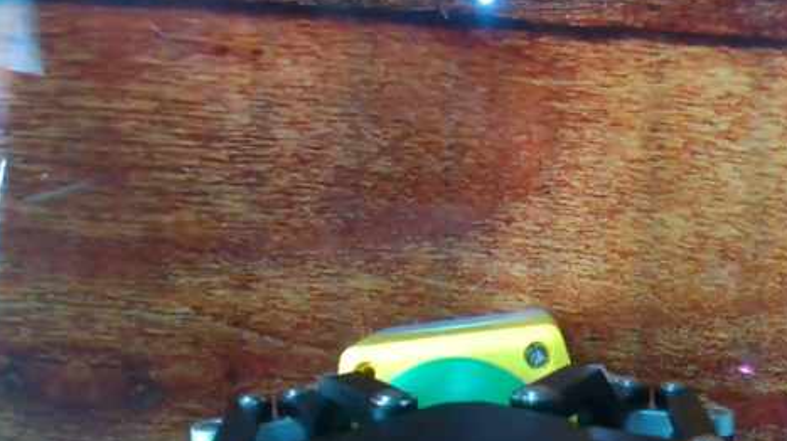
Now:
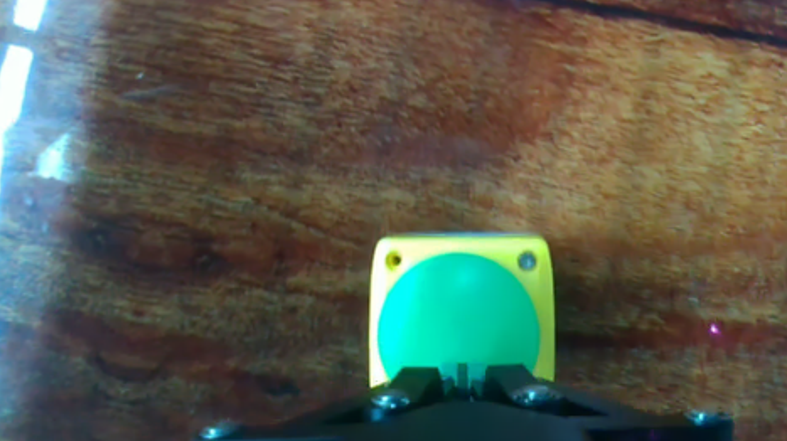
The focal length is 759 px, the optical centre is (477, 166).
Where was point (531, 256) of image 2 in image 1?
[541, 348]
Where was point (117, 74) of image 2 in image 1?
[18, 178]
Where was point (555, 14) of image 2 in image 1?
[533, 44]
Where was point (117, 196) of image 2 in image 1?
[30, 323]
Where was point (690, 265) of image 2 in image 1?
[738, 328]
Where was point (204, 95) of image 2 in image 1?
[124, 189]
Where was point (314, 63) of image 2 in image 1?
[252, 135]
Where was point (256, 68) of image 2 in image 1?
[184, 150]
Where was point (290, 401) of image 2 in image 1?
out of view
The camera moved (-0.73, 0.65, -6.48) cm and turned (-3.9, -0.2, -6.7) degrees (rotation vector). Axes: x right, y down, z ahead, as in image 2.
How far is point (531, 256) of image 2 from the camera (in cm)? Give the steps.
In image 1: (541, 348)
Lens distortion: small
With the camera's turn undone = (541, 348) rotated by (3.9, 0.2, 6.7) degrees = (524, 301)
Shift in y = 301 − 256 = 45 px
Pixels from centre = 301 − 166 = 135 px
Depth = (focal length × move down − pixels from centre × move ahead) / shift = (759 × 0.65 − 135 × (-6.48)) / 45 = (493.35 − (-874.8)) / 45 = 1368.15 / 45 = 30.4 cm
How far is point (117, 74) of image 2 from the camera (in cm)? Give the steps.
In image 1: (18, 178)
Lens distortion: small
With the camera's turn undone = (18, 178) rotated by (3.9, 0.2, 6.7) degrees = (25, 73)
Shift in x = 25 − 117 = -92 px
Pixels from centre = 25 − 477 = -452 px
Depth = (focal length × move right − pixels from centre × move ahead) / shift = (759 × (-0.73) − (-452) × (-6.48)) / (-92) = (-554.07 − 2928.96) / (-92) = -3483.03 / (-92) = 37.9 cm
